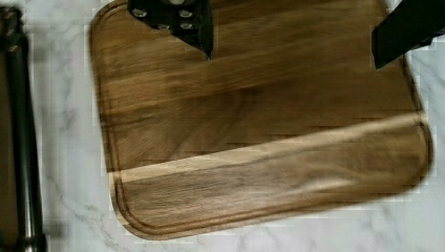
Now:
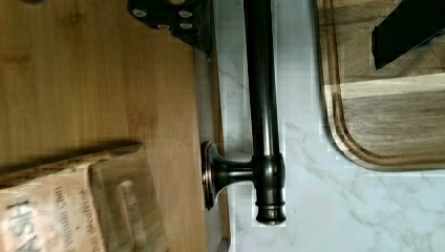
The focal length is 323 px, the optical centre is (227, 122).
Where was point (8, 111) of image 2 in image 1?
out of view
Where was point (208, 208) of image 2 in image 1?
out of view
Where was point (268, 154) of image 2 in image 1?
[29, 237]
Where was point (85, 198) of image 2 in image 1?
out of view
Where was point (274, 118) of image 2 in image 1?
[37, 207]
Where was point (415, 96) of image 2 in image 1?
[177, 175]
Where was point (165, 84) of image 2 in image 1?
out of view
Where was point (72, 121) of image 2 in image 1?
out of view
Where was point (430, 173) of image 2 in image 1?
[202, 236]
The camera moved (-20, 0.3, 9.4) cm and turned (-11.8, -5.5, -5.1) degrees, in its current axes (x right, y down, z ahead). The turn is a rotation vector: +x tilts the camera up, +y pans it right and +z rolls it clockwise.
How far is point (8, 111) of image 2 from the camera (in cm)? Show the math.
Same point in image 1: out of view, so can't triangulate
Depth by eye ≈ 23.5 cm
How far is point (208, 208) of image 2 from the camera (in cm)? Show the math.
Same point in image 1: out of view, so can't triangulate
Depth by eye ≈ 23.8 cm
